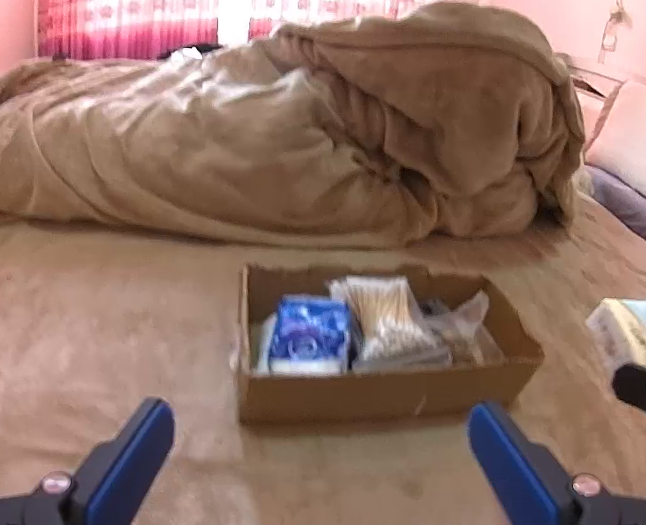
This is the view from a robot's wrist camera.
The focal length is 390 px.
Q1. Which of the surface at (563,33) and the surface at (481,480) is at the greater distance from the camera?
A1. The surface at (563,33)

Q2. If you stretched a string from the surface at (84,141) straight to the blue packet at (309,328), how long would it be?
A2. 16.9 inches

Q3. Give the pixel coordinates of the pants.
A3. The camera can't see the pants from here.

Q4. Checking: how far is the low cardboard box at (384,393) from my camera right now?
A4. 10.5 inches

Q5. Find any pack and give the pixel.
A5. (634,330)

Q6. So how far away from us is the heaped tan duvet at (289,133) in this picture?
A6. 18.1 inches

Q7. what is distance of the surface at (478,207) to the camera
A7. 23.6 inches

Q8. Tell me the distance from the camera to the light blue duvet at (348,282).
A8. I can't see the light blue duvet here.

